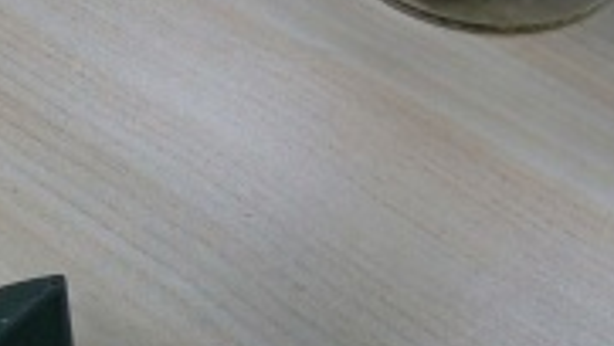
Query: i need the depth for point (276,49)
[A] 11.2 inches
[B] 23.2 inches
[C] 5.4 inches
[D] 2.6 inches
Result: [C] 5.4 inches
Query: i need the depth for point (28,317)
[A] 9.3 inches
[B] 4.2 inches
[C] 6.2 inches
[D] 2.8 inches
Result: [D] 2.8 inches
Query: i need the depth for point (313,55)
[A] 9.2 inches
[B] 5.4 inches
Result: [B] 5.4 inches
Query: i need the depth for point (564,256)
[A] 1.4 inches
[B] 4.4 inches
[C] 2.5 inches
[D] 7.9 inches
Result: [B] 4.4 inches
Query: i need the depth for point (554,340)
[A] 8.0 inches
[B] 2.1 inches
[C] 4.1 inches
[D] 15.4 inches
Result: [C] 4.1 inches
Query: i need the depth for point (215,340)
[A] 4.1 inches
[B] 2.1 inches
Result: [A] 4.1 inches
